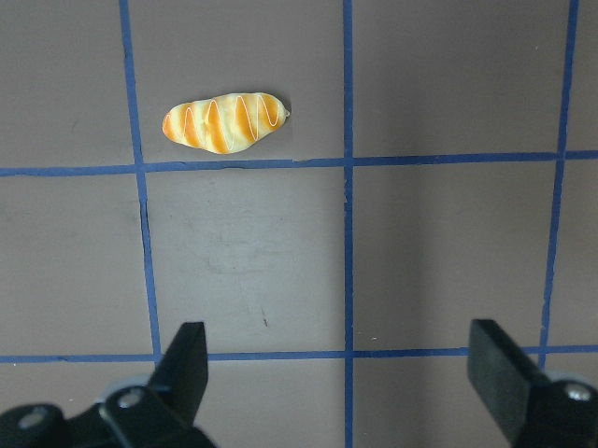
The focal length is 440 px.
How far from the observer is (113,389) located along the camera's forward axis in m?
0.554

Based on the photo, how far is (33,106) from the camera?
0.484 m

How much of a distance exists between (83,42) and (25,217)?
213 millimetres

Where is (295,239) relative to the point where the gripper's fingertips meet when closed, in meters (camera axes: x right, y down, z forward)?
(-0.024, -0.019, 0.352)

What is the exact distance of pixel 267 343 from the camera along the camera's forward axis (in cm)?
53.9

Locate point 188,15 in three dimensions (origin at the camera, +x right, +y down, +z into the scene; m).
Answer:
(-0.125, -0.220, 0.462)

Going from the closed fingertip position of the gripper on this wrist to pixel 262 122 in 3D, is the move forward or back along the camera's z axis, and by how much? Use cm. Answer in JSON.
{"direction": "forward", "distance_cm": 29.3}

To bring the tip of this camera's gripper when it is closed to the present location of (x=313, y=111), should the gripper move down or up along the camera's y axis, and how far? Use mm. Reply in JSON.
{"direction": "up", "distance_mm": 161}

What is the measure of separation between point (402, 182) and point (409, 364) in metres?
0.227

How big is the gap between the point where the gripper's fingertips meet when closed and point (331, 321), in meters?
0.382

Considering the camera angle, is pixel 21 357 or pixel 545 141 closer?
pixel 545 141

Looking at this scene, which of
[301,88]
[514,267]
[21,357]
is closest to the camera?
[301,88]

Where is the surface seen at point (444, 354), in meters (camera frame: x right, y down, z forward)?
(0.169, 0.162, 0.538)

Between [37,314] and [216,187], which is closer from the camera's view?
[216,187]

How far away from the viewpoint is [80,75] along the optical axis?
47.6 cm

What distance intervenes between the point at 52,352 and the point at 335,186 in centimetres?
40.9

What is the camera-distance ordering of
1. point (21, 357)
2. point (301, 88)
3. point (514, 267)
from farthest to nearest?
point (21, 357), point (514, 267), point (301, 88)

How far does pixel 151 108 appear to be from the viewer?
0.483 meters

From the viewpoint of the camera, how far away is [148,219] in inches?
20.05

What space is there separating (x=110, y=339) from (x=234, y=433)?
199 mm

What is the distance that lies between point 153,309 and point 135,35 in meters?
0.314

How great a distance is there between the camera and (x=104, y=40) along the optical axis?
0.469 metres

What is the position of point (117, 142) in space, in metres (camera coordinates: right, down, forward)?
(-0.213, -0.090, 0.491)

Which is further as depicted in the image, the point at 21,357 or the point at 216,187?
the point at 21,357

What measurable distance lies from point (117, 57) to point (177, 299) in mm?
282

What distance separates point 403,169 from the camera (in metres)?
0.492

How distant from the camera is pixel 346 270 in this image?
0.518m
